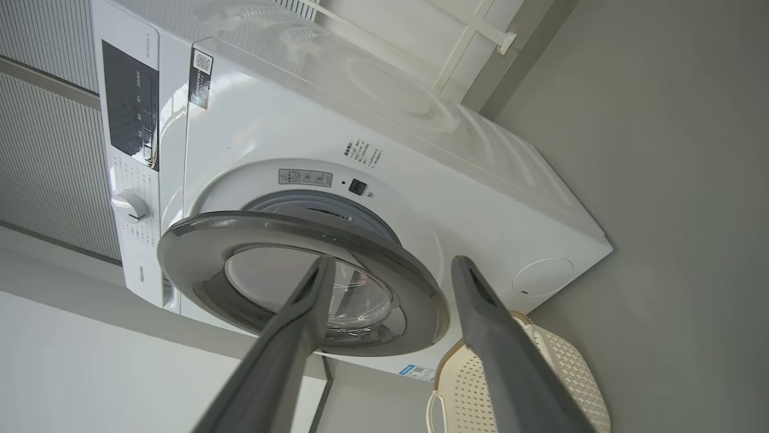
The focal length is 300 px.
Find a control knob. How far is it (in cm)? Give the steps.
Location: (129, 204)
Endpoints: (122, 191), (137, 221)
Size in the image = sqrt((137 - 122)**2 + (221 - 191)**2) = 34 px
Physical size ~ 5.2 cm
Depth = focal length * physical size / size in the image = 300 * 5.2 / 34 = 45.9 cm
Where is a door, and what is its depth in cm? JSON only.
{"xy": [420, 282], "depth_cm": 40.6}
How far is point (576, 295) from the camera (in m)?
0.579
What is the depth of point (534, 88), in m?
0.971
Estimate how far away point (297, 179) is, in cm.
46.3
